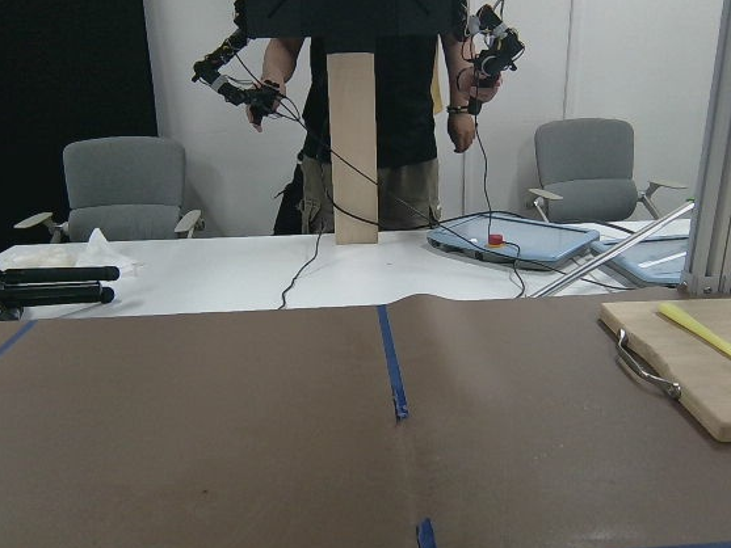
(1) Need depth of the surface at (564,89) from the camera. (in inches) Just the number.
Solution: 99.9
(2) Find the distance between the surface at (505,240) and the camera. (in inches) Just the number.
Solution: 47.3
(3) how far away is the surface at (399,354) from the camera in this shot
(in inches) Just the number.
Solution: 23.8
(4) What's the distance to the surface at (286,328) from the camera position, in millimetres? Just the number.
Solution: 672
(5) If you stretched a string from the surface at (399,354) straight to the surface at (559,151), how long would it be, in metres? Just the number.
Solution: 2.058
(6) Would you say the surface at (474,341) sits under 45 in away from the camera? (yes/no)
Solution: Yes
